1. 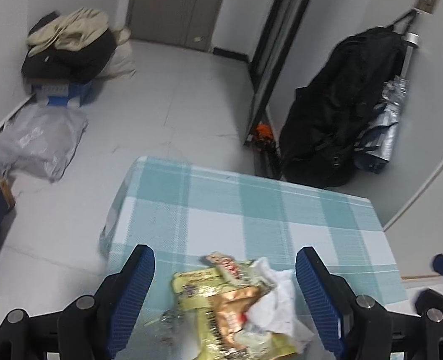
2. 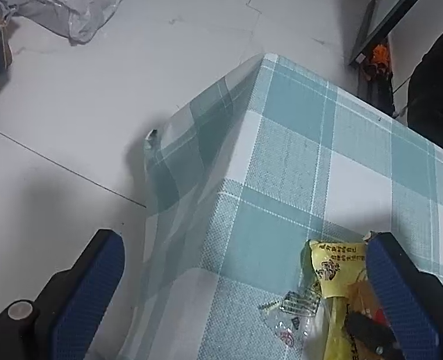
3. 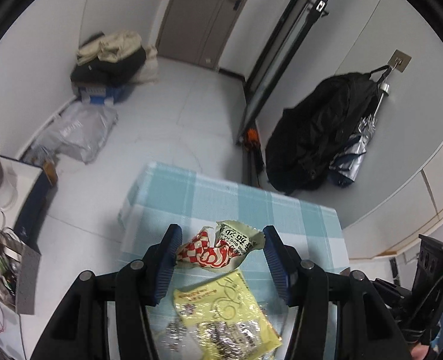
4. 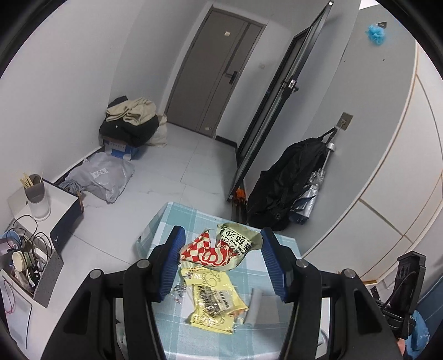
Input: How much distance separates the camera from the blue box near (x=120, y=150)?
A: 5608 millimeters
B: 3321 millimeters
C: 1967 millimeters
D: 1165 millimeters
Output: D
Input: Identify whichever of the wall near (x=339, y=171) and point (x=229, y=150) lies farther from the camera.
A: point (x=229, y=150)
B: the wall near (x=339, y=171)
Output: A
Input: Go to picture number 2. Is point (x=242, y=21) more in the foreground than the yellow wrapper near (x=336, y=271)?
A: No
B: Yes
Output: A
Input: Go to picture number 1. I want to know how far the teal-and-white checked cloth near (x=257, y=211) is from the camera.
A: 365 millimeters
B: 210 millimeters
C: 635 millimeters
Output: A
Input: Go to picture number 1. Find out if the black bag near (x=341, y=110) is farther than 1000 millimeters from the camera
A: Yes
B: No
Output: B
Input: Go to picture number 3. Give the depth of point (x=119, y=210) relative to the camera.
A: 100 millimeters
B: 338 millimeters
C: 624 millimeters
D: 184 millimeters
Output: C
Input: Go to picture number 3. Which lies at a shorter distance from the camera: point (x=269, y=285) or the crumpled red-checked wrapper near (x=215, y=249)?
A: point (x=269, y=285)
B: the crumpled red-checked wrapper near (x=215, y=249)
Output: B
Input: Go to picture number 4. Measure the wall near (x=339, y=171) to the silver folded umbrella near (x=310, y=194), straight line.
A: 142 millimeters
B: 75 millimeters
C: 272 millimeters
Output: A
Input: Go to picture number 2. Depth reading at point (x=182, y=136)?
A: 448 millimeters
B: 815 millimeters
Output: A
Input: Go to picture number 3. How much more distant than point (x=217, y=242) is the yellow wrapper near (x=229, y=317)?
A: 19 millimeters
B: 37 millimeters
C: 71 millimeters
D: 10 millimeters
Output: C
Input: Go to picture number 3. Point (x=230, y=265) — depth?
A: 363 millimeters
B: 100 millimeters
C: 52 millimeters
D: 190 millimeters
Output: B
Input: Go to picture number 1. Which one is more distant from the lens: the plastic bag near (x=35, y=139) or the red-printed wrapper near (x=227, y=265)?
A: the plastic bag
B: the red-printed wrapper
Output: A
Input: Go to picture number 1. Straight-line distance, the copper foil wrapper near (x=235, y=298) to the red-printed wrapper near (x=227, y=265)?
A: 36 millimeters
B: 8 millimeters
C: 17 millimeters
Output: A
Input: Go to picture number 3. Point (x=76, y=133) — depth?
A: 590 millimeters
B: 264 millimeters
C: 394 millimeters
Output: A
